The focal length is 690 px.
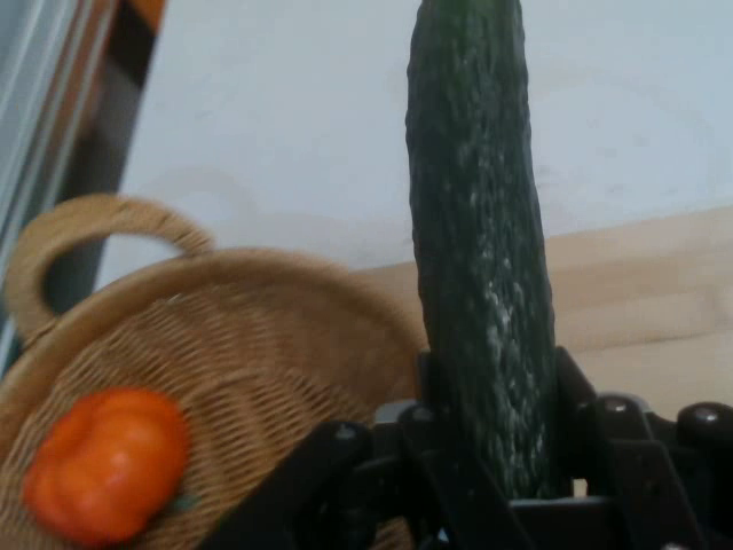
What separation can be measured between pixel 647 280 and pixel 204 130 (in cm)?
29.6

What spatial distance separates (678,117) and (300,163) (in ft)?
0.736

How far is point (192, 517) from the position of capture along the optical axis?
0.327 m

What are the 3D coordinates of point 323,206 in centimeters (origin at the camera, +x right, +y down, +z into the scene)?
(-2.7, -4.2, 42.5)

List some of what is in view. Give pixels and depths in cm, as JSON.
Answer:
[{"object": "small orange tomato", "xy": [104, 464], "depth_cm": 29.8}]

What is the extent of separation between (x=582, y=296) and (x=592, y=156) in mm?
87

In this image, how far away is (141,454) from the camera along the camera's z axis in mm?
308

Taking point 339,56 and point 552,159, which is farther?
point 339,56

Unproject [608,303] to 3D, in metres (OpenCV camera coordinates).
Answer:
(0.125, 0.015, 0.361)

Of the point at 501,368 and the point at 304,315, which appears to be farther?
the point at 304,315

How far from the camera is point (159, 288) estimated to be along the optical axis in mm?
332

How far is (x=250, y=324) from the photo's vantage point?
339mm

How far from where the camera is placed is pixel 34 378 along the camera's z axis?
321 mm

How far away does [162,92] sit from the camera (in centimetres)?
49.6

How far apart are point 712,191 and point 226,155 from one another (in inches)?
11.52

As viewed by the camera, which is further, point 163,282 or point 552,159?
point 552,159

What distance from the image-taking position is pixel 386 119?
1.448ft

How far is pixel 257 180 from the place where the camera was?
44.5 cm
